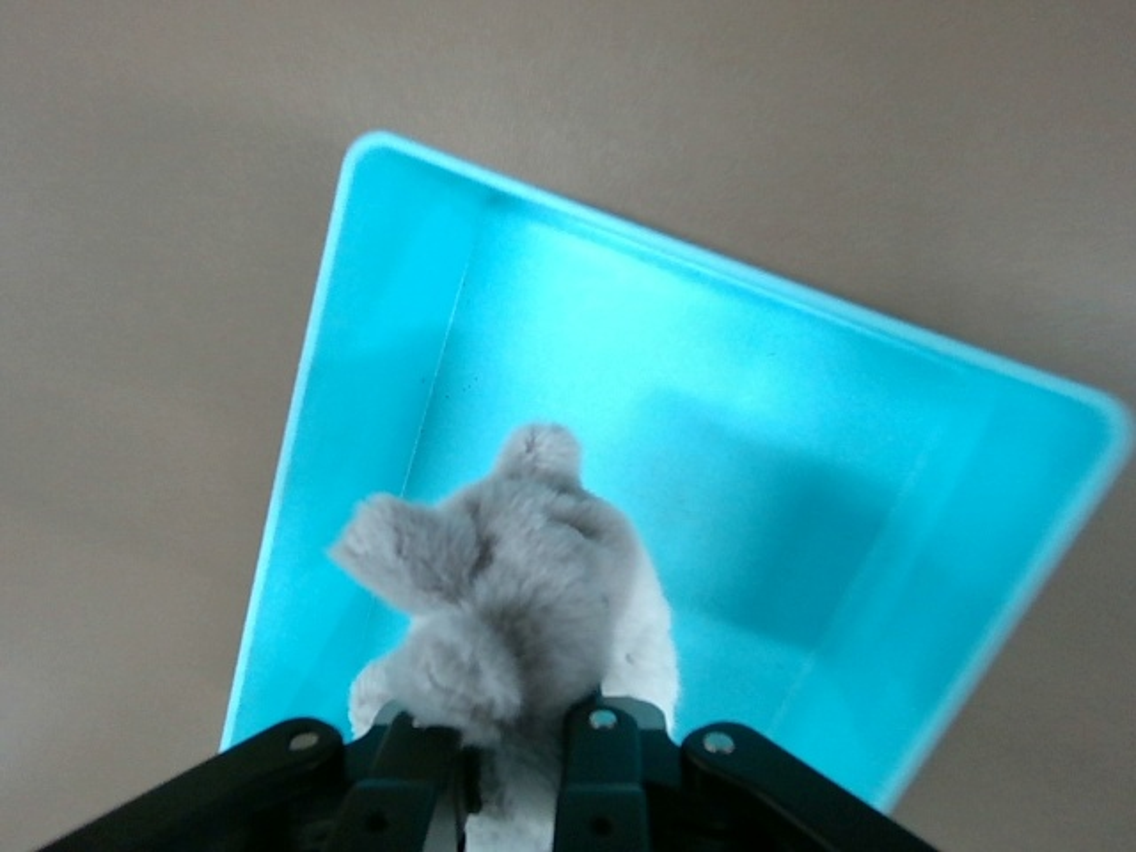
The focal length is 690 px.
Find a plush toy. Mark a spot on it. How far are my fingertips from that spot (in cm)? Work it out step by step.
Where the fingertips would meet: pixel (530, 693), depth: about 16.4 cm
Plush toy: pixel (526, 584), depth: about 13.1 cm
Forward = object depth - fingertip depth = 13.1 - 16.4 = -3.3 cm
Right of the fingertips: about 0.1 cm
Down from the fingertips: about -3.3 cm
Straight-line distance = sqrt(forward^2 + right^2 + down^2) = sqrt((-3.3)^2 + 0.1^2 + (-3.3)^2) = 4.7 cm
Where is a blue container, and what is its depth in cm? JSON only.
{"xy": [854, 489], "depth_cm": 30.4}
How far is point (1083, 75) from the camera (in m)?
0.25
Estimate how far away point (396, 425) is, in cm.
31.8
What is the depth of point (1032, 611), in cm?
30.2
